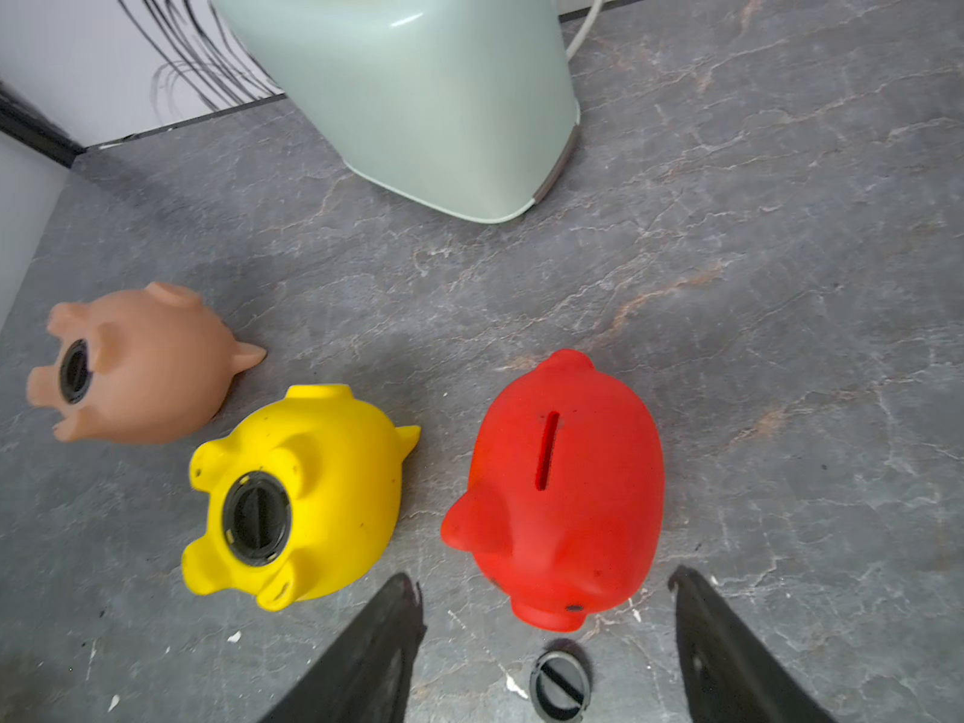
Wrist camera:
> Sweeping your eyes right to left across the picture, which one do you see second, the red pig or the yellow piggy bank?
The yellow piggy bank
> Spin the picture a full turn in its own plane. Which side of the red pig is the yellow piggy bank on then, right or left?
Left
